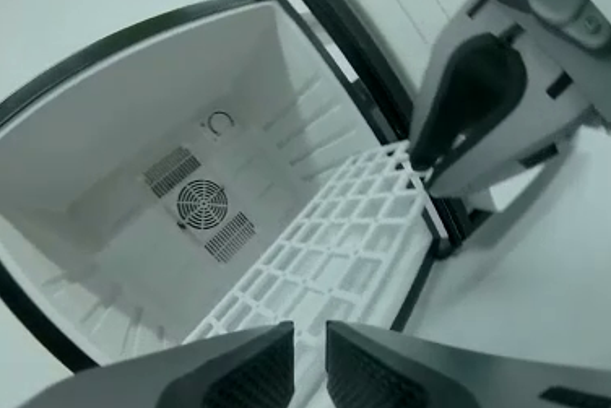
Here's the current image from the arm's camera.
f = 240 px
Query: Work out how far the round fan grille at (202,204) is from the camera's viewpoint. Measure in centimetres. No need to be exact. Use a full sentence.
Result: Measured from the camera, the round fan grille at (202,204) is 38 centimetres away.
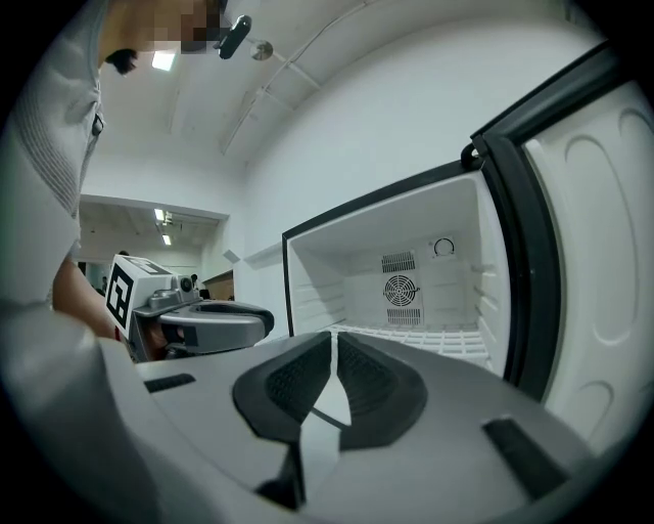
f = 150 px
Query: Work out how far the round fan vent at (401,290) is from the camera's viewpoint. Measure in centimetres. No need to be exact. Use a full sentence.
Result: Measured from the camera, the round fan vent at (401,290) is 38 centimetres away.
